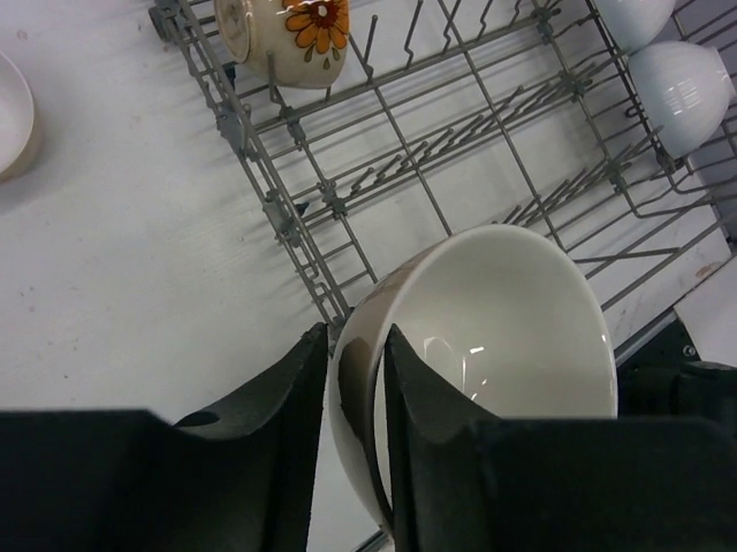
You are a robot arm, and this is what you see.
> For this image, determine the depth of point 424,408. No need to be exact.
Approximately 8 cm
> What's the spatial distance between point 144,316 and point 235,66? No need to be exact.
Approximately 24 cm
> From this vantage point, how far off is point 144,316? No need to be exact.
Approximately 38 cm
> depth from camera for point 235,66
No need to be exact.
Approximately 40 cm
